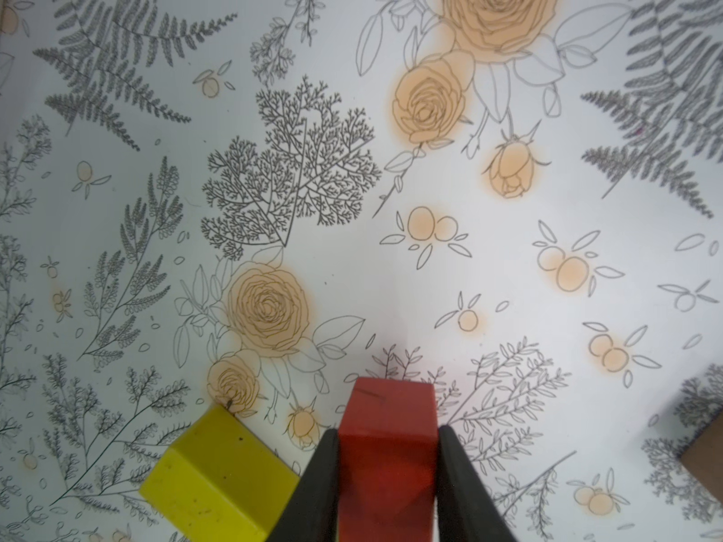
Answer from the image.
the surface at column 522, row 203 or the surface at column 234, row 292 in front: The surface at column 522, row 203.
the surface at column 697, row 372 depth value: 10.8 centimeters.
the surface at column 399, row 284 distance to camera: 12.7 centimeters.
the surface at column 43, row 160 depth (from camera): 15.4 centimeters.
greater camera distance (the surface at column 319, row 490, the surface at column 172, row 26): The surface at column 172, row 26.
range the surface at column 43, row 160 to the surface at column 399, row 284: 17.5 centimeters.
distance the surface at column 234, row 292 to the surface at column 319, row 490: 9.5 centimeters.
